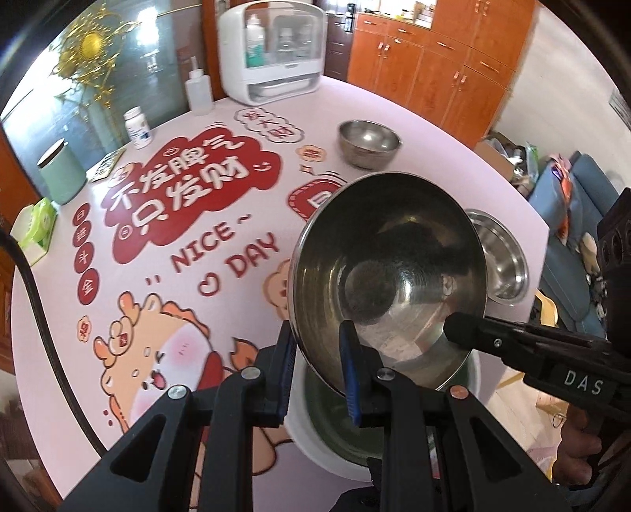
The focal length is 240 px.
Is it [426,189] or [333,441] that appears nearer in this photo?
[426,189]

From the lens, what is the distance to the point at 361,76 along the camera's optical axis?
1679 mm

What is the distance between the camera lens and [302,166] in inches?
15.03

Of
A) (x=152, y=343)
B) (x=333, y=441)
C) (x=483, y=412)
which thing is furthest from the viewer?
(x=152, y=343)

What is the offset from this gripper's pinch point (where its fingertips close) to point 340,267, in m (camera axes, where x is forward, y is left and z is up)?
(0.015, -0.016, 0.034)

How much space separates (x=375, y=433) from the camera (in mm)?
192

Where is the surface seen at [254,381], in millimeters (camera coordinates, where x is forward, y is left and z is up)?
(73, 20, -39)

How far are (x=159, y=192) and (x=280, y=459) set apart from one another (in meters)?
0.421

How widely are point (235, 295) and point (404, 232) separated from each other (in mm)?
194

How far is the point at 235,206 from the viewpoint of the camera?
0.328 meters

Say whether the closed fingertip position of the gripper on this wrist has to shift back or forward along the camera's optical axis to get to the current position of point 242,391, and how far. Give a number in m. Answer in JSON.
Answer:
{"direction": "back", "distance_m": 0.062}

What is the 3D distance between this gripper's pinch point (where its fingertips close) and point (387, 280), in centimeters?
6.3

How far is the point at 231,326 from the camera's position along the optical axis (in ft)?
0.807

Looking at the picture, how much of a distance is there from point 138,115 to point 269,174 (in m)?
0.373

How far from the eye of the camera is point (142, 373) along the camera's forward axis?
0.205 meters

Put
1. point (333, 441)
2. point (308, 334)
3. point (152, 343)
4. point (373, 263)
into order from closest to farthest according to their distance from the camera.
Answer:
point (308, 334) → point (373, 263) → point (333, 441) → point (152, 343)

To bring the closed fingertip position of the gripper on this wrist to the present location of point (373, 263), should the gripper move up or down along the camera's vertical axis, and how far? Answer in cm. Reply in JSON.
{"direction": "up", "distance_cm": 3.7}

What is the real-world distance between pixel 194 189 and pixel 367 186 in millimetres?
325

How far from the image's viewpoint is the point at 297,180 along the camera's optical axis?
363 mm

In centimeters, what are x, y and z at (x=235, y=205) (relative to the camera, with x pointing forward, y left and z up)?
(33.0, 11.3, 8.9)

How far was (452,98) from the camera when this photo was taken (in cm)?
124.5

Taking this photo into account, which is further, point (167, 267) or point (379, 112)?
point (379, 112)

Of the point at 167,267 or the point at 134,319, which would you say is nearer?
the point at 134,319

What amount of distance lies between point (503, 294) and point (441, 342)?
0.233m

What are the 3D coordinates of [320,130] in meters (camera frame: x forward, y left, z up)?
(0.448, -0.013, 0.284)

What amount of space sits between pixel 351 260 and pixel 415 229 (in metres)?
0.047

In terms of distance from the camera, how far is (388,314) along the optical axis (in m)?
0.156
